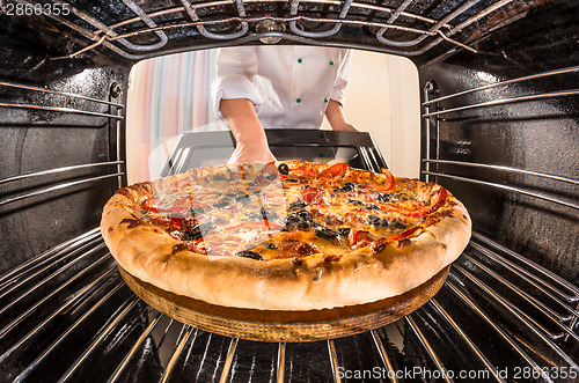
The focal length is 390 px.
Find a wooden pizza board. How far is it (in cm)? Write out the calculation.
Location: (286, 319)
Endpoints: (126, 282), (432, 296)
Apparent span = sqrt((432 - 126)^2 + (296 - 282)^2) = 306 px
Physical span: about 23.7 cm
Depth = focal length * physical span / apparent span = 390 * 23.7 / 306 = 30.2 cm
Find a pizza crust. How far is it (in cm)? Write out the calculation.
Location: (281, 272)
Endpoints: (118, 262), (455, 258)
Apparent span = sqrt((455 - 118)^2 + (262 - 258)^2) = 337 px
Physical span: about 26.4 cm
Depth = focal length * physical span / apparent span = 390 * 26.4 / 337 = 30.6 cm
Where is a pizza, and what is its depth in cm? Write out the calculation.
Location: (285, 234)
Endpoints: (101, 230), (469, 234)
Apparent span = sqrt((469 - 101)^2 + (234 - 230)^2) = 368 px
Physical span: about 36.1 cm
Depth = focal length * physical span / apparent span = 390 * 36.1 / 368 = 38.3 cm
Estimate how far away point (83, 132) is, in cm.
46.5
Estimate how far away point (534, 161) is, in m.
0.384
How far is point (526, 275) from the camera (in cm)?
36.8
